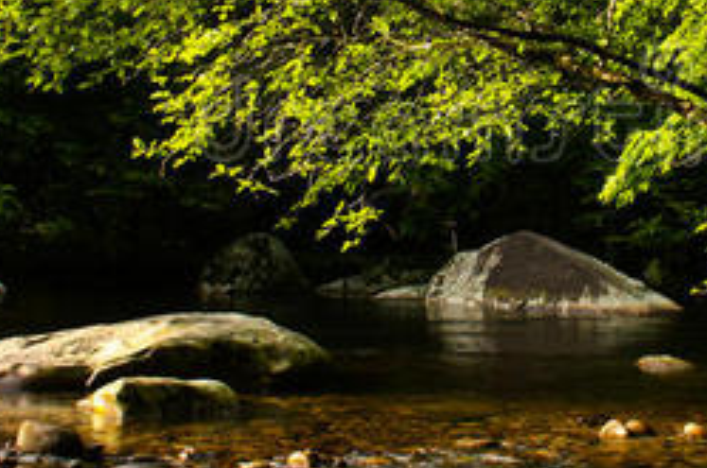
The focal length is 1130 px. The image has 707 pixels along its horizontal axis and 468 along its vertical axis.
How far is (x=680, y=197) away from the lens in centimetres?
3004

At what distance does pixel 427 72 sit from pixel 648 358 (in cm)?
799

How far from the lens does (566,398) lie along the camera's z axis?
481 inches

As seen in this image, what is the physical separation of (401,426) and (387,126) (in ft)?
13.1

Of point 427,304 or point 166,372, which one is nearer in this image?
point 166,372

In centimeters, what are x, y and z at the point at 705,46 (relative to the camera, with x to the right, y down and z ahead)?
(247, -131, 761)

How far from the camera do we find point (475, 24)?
6.49 metres

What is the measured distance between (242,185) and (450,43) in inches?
71.6

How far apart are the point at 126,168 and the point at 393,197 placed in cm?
709

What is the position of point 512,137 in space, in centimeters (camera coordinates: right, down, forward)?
(117, -71, 821)

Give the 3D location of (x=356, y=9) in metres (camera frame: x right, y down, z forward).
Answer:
(0.02, -1.50, 7.51)

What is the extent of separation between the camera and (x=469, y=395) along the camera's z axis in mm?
12493

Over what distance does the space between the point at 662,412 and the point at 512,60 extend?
530 cm

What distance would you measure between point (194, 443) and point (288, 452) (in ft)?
2.84

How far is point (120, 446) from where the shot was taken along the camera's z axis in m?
10.2

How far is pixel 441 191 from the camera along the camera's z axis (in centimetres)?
3143

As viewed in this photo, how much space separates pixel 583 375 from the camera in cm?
1371

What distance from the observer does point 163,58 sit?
7.23 meters

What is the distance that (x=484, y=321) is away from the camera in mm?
20488
